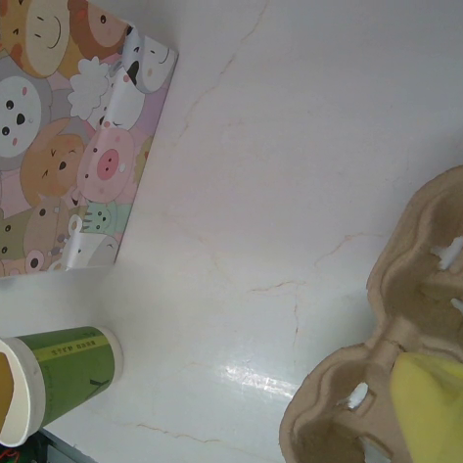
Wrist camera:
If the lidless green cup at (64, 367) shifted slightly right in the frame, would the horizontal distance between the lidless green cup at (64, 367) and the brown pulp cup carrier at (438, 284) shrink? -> yes
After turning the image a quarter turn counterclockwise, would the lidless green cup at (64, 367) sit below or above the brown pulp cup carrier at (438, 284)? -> below
